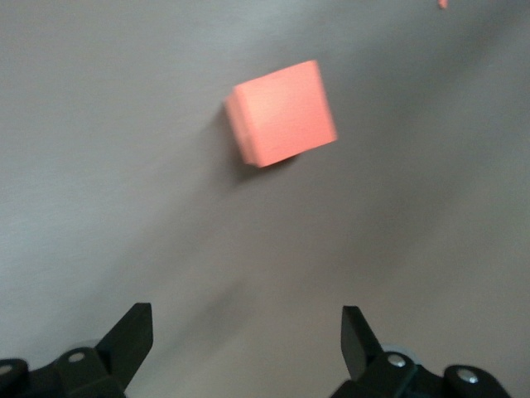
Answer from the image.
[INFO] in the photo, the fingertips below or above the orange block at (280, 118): below
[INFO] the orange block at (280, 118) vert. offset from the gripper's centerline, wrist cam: 0.115 m up
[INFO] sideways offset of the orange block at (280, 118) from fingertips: 0.019 m to the right
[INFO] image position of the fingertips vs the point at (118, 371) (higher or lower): higher
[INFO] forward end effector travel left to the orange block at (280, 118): 0.071 m
